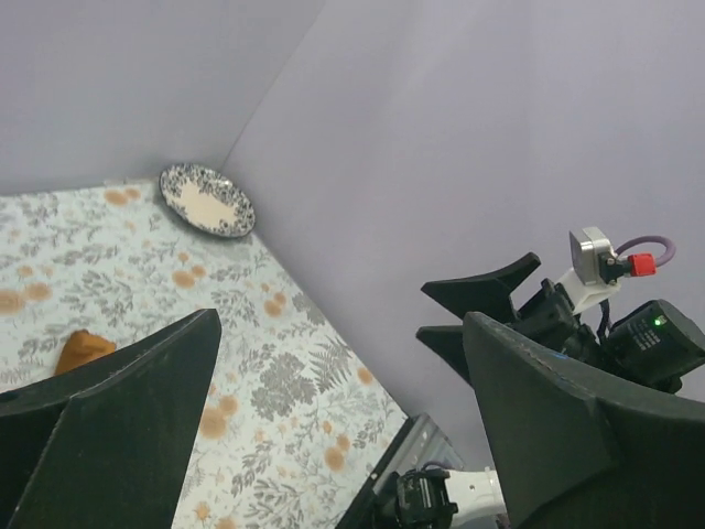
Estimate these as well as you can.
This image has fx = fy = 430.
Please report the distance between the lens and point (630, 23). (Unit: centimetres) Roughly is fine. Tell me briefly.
Close to 62 cm.

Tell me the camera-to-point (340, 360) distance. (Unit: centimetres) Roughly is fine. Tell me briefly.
89 cm or so.

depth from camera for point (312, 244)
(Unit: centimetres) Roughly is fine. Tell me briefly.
96 cm or so.

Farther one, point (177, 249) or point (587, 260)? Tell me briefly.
Farther: point (177, 249)

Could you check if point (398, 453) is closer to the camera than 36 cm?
No.

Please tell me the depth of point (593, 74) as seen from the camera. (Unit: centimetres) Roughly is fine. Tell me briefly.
I'd estimate 66 cm.

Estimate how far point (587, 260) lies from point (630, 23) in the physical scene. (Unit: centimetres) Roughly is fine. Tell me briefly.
Just about 50 cm.

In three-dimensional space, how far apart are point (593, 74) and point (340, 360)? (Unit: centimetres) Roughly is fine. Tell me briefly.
It comes to 66 cm.

